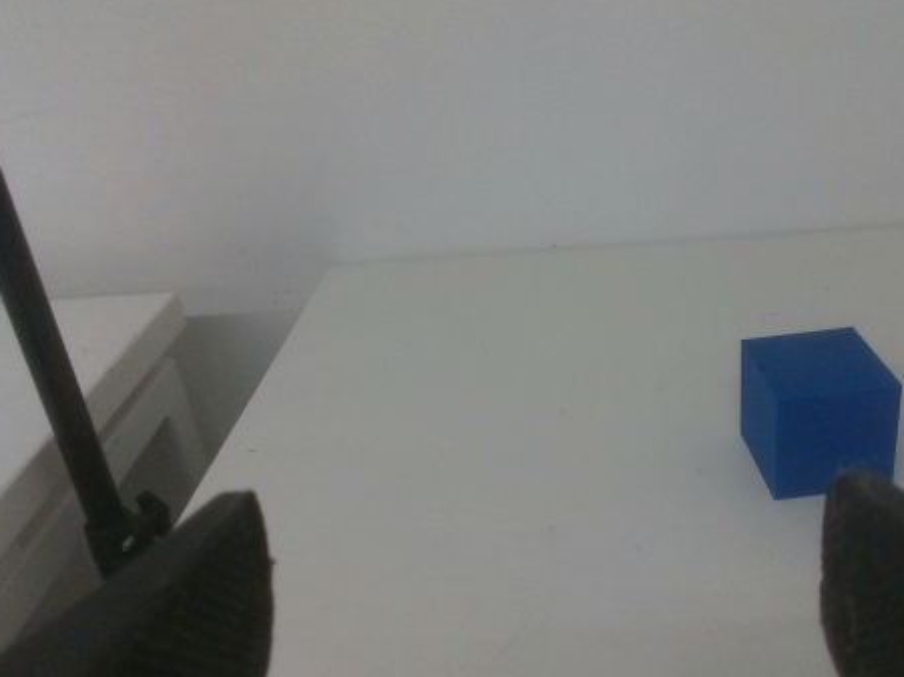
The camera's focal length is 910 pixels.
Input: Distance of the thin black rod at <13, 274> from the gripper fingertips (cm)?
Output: around 39.8 centimeters
